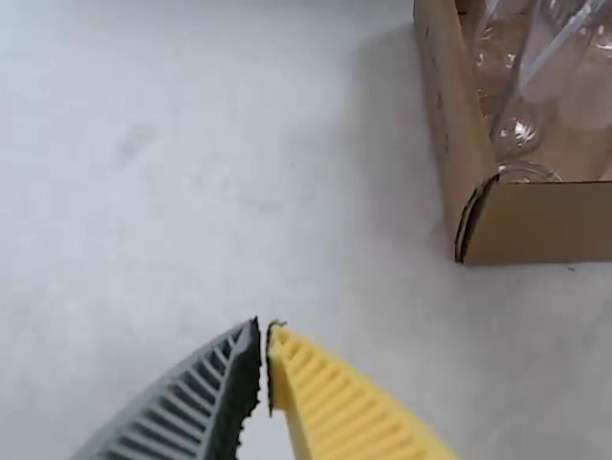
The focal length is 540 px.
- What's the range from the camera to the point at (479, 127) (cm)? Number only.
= 17.8
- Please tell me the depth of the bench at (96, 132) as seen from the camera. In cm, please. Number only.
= 26.2
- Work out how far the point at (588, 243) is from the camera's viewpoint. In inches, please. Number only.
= 7.5
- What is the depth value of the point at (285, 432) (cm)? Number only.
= 17.5
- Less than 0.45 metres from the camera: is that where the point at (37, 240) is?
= Yes.
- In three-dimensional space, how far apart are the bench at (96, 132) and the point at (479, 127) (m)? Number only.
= 0.180
